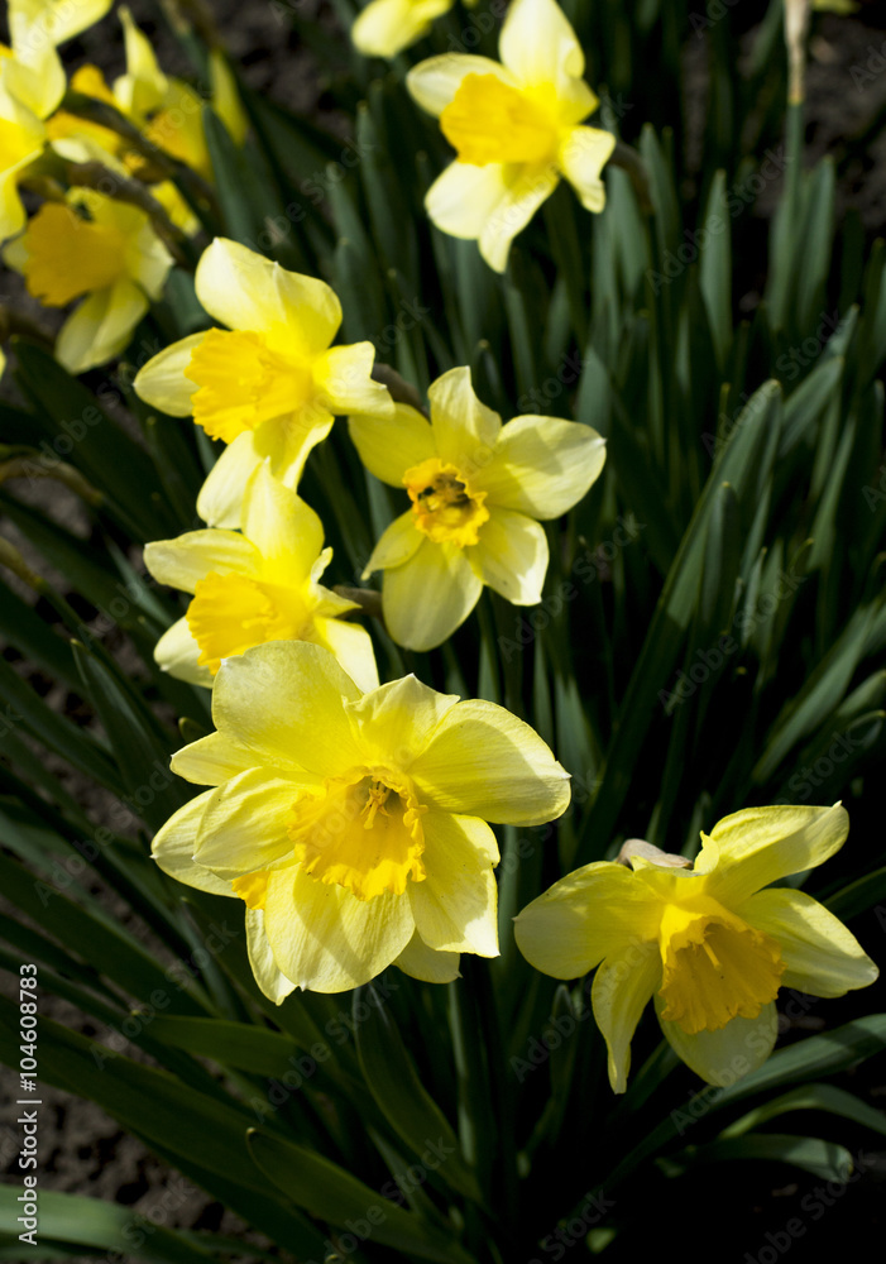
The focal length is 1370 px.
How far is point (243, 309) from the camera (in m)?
0.380
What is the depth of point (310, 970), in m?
0.309
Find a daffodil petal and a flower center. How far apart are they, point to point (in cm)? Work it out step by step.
Daffodil petal: at (491, 767), depth ≈ 30.5 cm
Flower center: at (360, 832), depth ≈ 30.9 cm
Gap in the image plane ≈ 3.3 cm
Depth gap = 30.9 − 30.5 = 0.4 cm
Straight-line distance = √(gap in the image plane² + depth gap²) = √(3.3² + 0.4²) = 3.3 cm
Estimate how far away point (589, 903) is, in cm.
31.7
